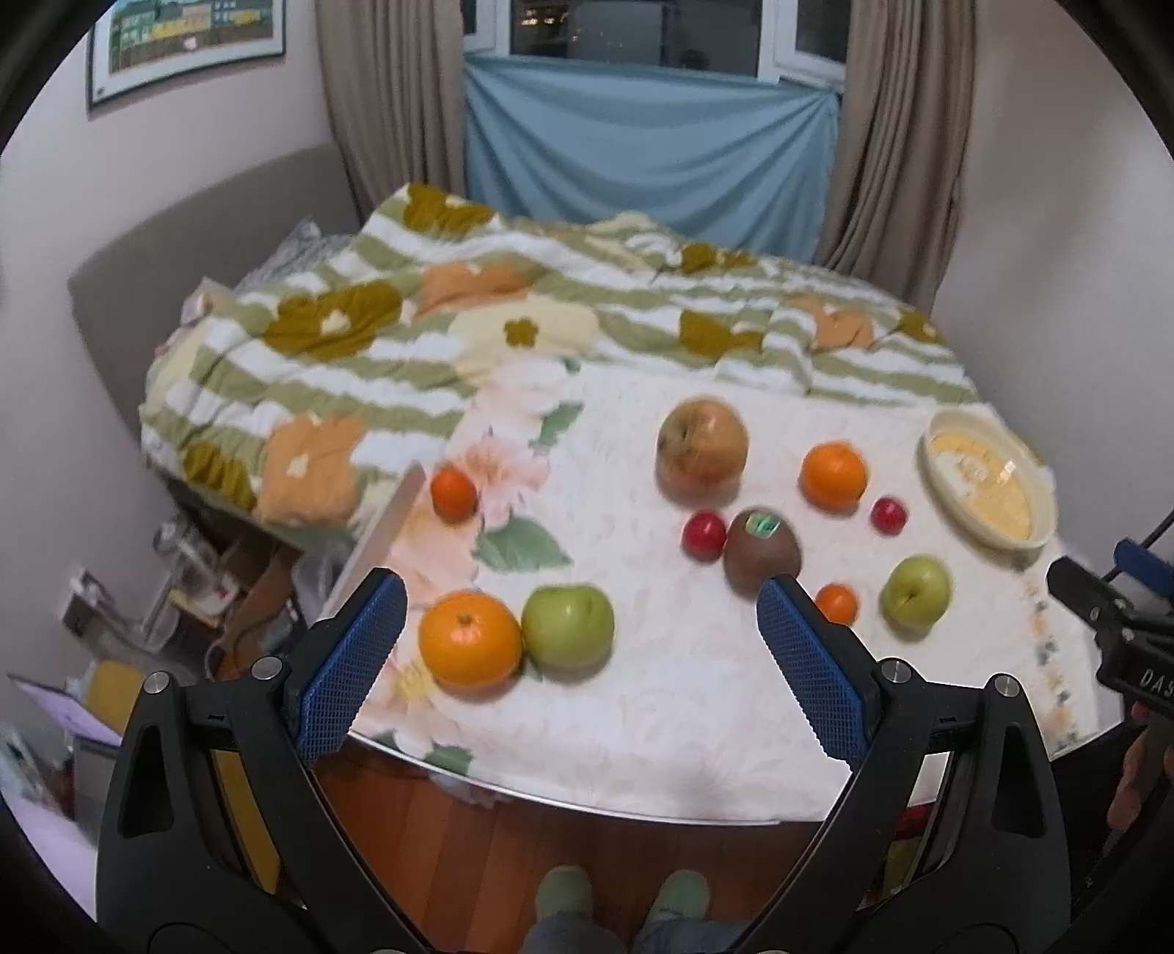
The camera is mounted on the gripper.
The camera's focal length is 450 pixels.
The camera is 26.6cm above the table.
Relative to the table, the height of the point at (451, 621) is 4.5cm.
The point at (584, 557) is 0.0cm above the table.
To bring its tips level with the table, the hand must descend 14.9cm.
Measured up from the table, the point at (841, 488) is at 3.0cm.
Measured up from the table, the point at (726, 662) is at 0.0cm.
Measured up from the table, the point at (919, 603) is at 3.6cm.
